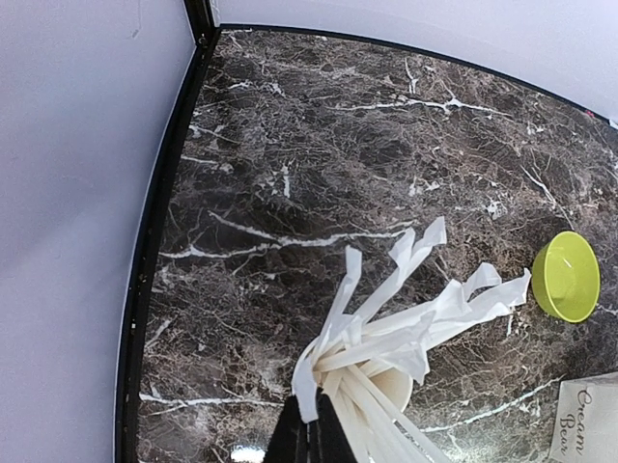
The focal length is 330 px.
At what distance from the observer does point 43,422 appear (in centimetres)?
19.8

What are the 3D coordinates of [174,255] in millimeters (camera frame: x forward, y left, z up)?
(344, 138, -24)

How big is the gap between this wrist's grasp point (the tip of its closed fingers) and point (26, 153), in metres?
0.25

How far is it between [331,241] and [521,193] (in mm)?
280

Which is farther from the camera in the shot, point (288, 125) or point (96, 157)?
point (288, 125)

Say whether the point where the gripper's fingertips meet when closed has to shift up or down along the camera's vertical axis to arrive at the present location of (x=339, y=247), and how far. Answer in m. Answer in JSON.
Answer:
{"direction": "up", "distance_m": 0.038}

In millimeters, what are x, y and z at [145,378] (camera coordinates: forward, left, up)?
(308, 168, -158)

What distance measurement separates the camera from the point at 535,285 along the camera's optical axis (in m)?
0.33

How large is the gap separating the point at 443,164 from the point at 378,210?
114 millimetres

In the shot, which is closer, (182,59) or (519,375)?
(519,375)

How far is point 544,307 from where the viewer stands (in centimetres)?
31.9

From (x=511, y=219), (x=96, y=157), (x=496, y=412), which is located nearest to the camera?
(x=96, y=157)

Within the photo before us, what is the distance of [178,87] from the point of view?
1.424 ft

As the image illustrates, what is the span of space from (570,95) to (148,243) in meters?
0.75

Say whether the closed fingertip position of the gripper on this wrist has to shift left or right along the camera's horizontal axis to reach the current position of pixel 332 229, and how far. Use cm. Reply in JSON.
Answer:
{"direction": "right", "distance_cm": 3.2}

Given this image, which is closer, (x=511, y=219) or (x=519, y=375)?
(x=519, y=375)

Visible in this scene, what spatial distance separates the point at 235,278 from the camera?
0.34 metres

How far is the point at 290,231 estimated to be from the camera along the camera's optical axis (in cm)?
35.7

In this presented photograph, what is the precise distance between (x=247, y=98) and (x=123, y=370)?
37.4 centimetres

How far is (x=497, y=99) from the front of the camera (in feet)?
1.39

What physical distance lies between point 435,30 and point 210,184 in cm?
40.7

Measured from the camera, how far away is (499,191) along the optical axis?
383 mm

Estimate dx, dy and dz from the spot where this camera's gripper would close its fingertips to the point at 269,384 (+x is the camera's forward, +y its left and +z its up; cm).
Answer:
(22.2, 3.4, -10.1)

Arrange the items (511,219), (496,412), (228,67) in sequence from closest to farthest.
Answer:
(496,412) → (511,219) → (228,67)

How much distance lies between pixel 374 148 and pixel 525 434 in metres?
0.42

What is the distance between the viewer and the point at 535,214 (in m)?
0.38

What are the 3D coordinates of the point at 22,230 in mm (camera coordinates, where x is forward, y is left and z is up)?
(189, 211, 2)
